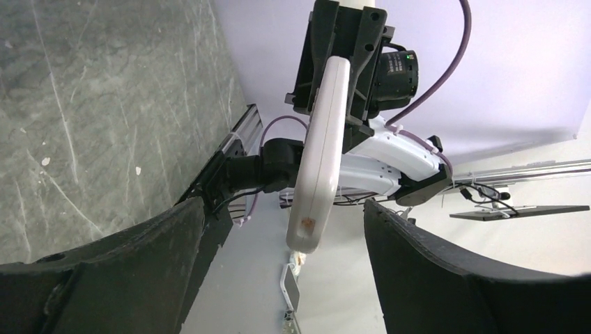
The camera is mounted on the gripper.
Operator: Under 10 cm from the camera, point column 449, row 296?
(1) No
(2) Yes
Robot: 2
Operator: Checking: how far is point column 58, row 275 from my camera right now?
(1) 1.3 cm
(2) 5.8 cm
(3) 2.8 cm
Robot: 2
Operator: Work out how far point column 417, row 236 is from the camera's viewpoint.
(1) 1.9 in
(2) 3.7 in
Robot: 2
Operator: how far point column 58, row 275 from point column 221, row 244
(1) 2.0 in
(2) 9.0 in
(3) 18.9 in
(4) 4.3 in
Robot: 3
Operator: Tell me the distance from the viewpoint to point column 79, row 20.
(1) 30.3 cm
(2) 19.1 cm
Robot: 1
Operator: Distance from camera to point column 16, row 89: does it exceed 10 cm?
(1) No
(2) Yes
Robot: 2
